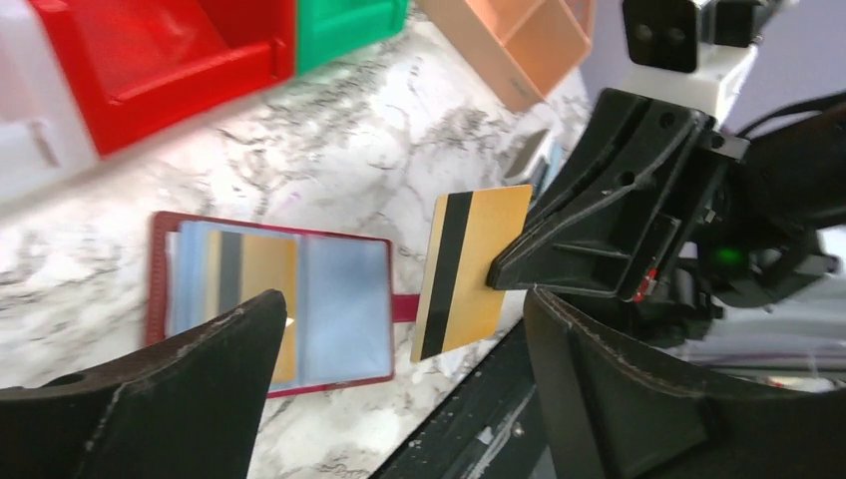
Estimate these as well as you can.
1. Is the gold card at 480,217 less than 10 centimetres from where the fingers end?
yes
